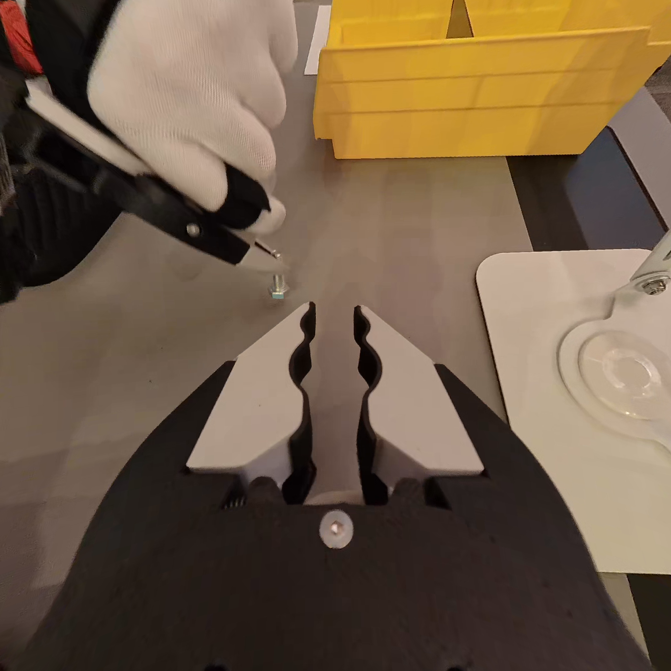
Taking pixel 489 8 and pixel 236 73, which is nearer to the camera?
pixel 236 73

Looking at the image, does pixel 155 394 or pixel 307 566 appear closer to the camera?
pixel 307 566

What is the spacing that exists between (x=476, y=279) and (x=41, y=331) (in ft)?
1.29

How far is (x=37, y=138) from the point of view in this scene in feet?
0.33

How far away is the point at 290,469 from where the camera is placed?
73 millimetres

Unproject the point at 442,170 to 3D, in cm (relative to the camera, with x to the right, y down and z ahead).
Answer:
(11.7, -18.0, 30.8)

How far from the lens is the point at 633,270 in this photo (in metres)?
0.24

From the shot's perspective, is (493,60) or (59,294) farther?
(59,294)

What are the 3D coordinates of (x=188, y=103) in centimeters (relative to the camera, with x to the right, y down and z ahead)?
(-5.7, -9.1, 11.0)

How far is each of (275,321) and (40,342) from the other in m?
0.21

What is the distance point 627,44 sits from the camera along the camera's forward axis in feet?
0.71

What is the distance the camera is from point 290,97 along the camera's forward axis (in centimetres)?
38.8

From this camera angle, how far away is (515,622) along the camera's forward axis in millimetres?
40

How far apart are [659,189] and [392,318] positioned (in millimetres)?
300

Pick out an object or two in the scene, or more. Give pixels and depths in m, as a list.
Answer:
- white plate (537, 326): 0.223 m
- yellow bin (454, 98): 0.258 m
- bolt (278, 288): 0.236 m

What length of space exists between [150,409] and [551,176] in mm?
438

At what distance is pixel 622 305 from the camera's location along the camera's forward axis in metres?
0.22

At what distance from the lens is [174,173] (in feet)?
0.41
